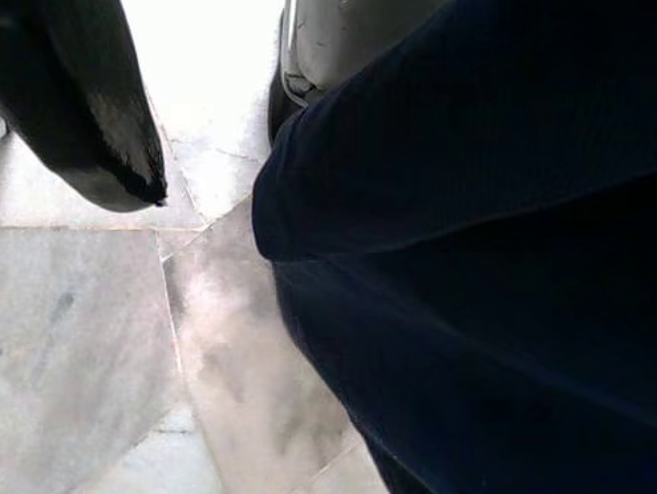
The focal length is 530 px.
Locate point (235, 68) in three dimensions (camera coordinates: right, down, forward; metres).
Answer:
(-0.104, -0.201, 0.587)

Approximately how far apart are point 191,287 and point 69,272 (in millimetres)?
136

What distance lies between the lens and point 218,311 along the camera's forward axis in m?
0.59

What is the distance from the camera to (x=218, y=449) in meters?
0.59

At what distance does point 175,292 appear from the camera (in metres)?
0.59

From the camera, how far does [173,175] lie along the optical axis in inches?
22.90

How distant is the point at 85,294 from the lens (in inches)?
22.57

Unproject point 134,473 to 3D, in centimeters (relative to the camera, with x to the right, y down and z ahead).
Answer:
(-21.8, 25.5, 58.4)

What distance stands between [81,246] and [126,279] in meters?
0.06

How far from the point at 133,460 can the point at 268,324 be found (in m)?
0.21

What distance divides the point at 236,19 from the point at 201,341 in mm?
366

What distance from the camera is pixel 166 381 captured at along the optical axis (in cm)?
58.7

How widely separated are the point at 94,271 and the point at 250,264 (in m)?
0.17

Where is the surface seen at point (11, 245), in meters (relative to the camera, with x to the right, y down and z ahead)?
(-0.349, -0.002, 0.560)

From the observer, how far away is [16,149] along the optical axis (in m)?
0.56

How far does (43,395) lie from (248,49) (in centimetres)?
44.9

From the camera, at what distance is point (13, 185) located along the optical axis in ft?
1.83

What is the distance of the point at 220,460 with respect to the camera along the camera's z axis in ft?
1.95
